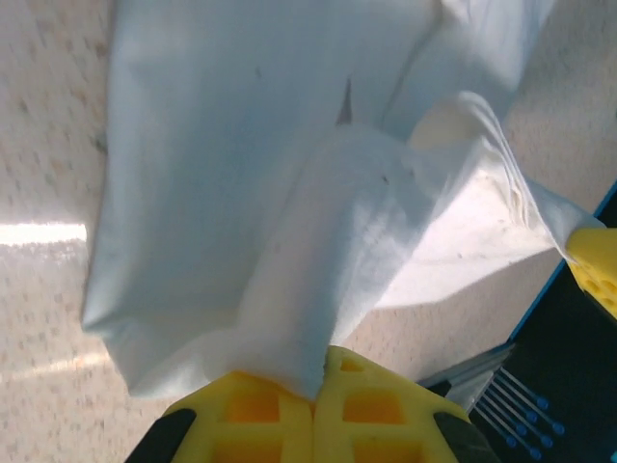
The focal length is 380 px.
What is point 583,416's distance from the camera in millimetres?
612

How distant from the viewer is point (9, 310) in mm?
156

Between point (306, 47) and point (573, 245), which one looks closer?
point (306, 47)

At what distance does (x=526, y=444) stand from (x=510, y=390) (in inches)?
3.66

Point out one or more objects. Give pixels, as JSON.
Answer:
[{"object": "cloth", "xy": [289, 241]}]

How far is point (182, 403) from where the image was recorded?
6.4 centimetres

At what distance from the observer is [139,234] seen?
17.2 centimetres

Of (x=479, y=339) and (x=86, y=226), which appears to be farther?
(x=479, y=339)

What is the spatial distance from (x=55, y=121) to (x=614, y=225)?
0.721 m

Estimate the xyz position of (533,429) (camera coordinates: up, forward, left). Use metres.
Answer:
(-0.358, 0.668, -0.406)

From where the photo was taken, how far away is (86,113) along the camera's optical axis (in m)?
0.136

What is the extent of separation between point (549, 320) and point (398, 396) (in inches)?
28.19

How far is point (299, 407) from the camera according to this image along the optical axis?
2.50 inches

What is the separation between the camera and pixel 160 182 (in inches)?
6.47

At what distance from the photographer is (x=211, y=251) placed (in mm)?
199

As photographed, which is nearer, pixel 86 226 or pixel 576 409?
pixel 86 226

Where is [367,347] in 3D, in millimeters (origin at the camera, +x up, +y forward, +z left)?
(-113, 362, -57)

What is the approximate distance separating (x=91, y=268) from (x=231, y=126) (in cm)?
9.0
